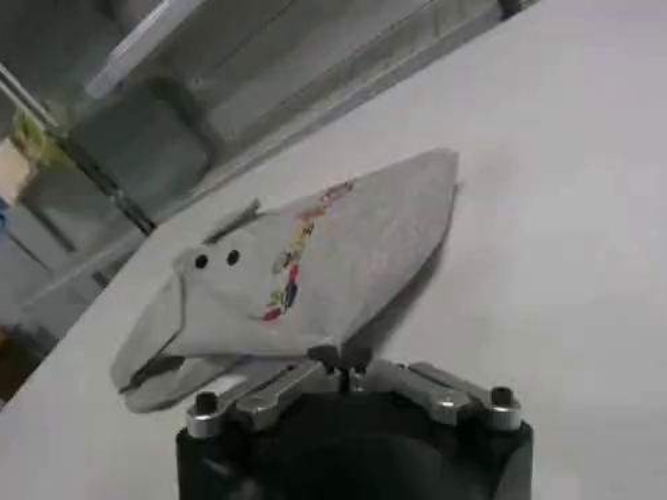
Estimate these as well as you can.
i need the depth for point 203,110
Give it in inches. 58.0 in
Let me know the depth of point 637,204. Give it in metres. 0.209 m
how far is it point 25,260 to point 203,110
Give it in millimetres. 1357 mm
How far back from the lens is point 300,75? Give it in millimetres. 1344 mm
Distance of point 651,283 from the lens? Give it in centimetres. 17.7 cm
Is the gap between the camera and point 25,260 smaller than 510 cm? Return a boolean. true
